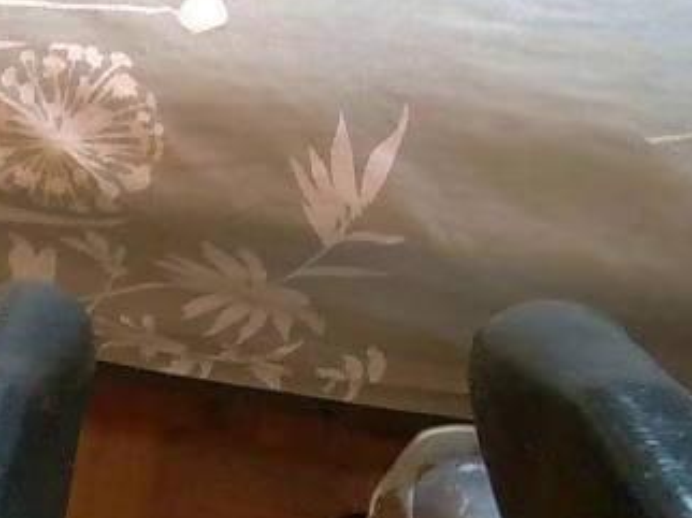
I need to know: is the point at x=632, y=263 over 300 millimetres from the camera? yep
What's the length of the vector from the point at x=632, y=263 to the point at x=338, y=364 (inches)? about 6.9 inches
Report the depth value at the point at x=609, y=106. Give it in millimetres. about 362 millimetres
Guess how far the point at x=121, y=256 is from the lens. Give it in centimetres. about 41.5 centimetres
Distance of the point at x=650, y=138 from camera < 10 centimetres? nope
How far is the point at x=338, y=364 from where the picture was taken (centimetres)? about 48.6 centimetres
